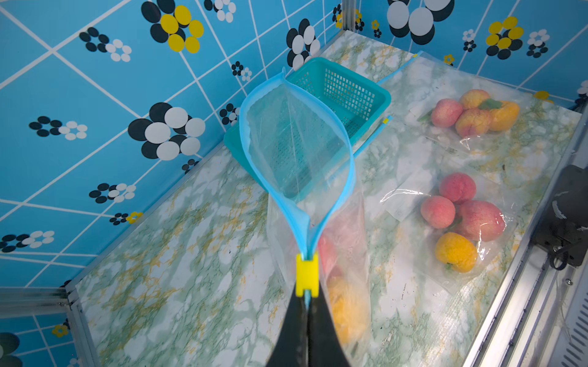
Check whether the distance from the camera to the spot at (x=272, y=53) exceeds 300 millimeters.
Yes
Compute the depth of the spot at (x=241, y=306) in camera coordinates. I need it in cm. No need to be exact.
Approximately 43 centimeters
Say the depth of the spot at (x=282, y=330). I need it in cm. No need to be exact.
Approximately 7 centimeters
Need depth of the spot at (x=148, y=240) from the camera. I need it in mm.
Approximately 538 millimeters
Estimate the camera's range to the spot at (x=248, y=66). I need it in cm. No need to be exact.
Approximately 61 centimeters
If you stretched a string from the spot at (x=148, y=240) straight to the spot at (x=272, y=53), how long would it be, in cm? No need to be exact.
Approximately 61 centimeters
